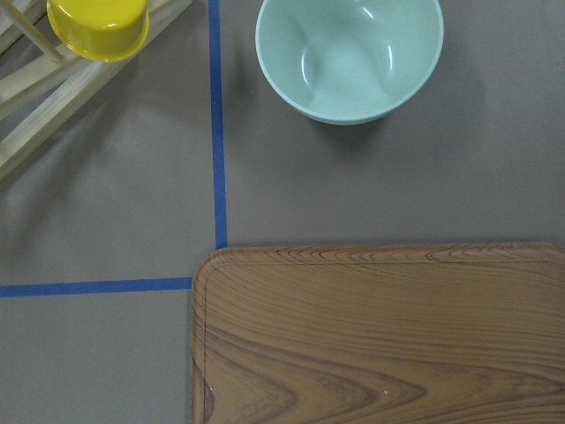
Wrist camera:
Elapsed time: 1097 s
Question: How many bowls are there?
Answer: One bowl

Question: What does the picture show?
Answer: A pale green bowl, a wood-grain tray, a yellow cup on a wooden rack and blue tape lines on a grey surface.

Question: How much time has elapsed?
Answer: The elapsed time is 1097 s.

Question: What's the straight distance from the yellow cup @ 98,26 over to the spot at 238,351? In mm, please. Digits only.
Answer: 257

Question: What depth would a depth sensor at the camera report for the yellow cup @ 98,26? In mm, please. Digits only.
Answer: 281

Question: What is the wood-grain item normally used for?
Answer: Carrying or serving things

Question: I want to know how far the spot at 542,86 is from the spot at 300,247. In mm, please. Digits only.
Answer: 235

